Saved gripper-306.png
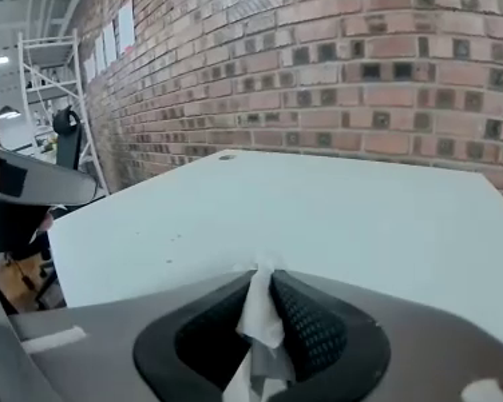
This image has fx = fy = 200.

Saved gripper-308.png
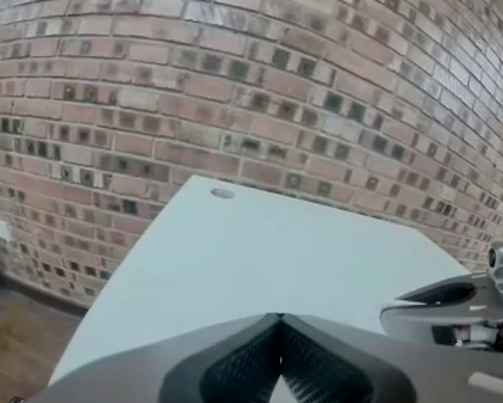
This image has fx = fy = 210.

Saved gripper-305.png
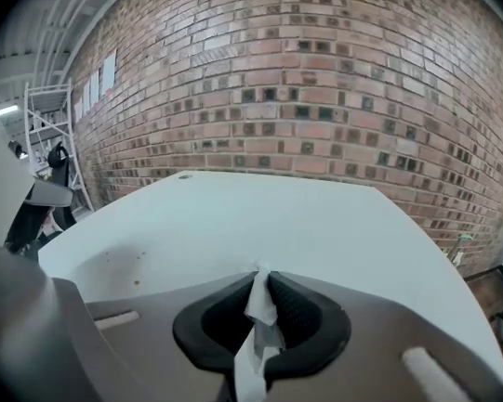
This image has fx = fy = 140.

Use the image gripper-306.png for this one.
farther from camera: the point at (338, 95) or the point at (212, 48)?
The point at (212, 48)
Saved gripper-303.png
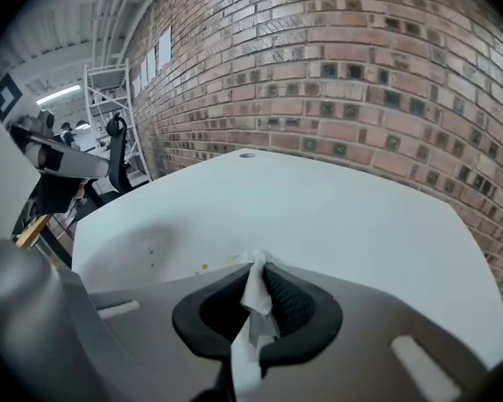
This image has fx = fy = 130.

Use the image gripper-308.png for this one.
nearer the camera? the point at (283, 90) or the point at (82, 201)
The point at (283, 90)
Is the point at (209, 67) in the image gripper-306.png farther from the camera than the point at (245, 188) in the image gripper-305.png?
Yes
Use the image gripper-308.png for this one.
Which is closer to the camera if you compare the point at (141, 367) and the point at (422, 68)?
The point at (141, 367)
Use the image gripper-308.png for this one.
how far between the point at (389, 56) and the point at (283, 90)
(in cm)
33 centimetres
